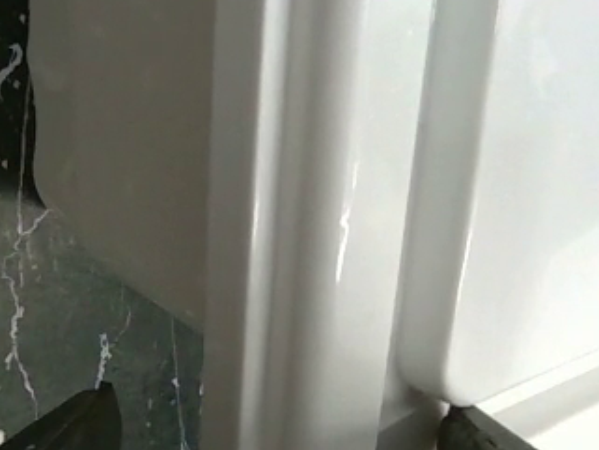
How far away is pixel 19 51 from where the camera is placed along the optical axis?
0.752ft

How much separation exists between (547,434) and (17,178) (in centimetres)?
16.3

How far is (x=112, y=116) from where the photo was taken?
0.550 feet

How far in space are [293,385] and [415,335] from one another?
0.076ft

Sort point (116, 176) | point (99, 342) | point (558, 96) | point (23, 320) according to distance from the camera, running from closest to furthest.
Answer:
point (558, 96) < point (116, 176) < point (23, 320) < point (99, 342)

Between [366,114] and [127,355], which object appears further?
[127,355]

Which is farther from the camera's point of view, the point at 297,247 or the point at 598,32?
the point at 598,32

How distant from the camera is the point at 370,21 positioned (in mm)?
104

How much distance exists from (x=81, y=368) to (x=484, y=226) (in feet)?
0.588

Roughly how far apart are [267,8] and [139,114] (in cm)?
6.2

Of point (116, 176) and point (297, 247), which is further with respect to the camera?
point (116, 176)

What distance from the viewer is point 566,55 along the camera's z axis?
131 mm

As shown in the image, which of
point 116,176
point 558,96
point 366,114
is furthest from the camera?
point 116,176

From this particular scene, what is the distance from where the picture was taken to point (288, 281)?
0.366 ft

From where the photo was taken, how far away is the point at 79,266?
257mm

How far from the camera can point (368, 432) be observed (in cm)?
12.4

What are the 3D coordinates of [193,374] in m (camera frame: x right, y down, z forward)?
(-0.040, 0.057, 0.300)

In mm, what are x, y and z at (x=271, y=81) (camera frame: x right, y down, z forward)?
(-4, -18, 105)

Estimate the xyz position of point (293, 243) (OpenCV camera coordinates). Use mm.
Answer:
(-1, 3, 110)

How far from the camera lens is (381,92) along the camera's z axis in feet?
0.354

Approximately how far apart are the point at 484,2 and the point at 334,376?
56 millimetres

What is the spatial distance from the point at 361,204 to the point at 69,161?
100 mm

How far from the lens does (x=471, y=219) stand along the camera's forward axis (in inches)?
4.87
